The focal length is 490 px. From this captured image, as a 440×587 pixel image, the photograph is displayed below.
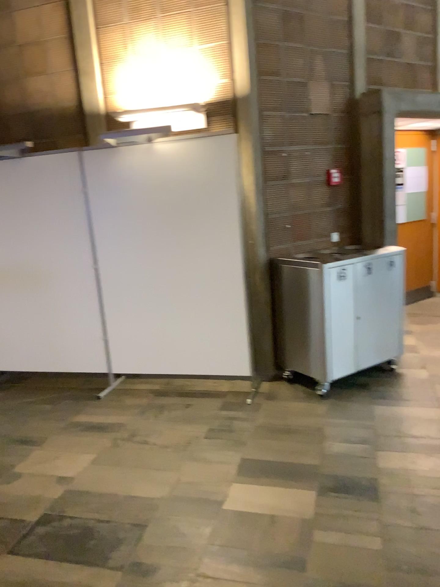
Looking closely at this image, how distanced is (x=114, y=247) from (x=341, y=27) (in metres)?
2.60

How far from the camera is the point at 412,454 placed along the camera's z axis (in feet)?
9.07

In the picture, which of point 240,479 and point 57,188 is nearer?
point 240,479

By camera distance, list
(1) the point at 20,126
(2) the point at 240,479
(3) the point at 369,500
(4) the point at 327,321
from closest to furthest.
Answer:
(3) the point at 369,500, (2) the point at 240,479, (4) the point at 327,321, (1) the point at 20,126

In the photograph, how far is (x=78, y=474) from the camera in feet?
9.22

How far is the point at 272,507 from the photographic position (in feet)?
7.87

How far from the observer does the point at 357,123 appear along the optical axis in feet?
13.7

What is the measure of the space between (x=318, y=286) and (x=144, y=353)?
1530mm

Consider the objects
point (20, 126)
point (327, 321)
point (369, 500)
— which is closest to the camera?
point (369, 500)

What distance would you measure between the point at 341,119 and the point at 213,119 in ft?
3.99

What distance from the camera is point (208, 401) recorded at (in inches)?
144

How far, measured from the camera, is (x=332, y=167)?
4141mm

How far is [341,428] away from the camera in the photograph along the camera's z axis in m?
3.11

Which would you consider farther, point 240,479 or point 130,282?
point 130,282

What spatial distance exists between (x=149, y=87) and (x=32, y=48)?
106cm

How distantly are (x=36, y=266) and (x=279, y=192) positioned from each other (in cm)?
209

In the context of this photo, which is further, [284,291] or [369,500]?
[284,291]

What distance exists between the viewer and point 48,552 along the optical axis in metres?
2.20

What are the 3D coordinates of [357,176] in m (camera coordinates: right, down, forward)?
(1.20, -1.01, 4.28)

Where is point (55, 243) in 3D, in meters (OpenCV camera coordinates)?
(-1.35, -0.40, 3.96)

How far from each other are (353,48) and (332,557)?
3.84 meters

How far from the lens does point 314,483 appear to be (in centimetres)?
256

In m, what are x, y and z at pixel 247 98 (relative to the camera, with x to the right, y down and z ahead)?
(0.19, -1.41, 3.54)
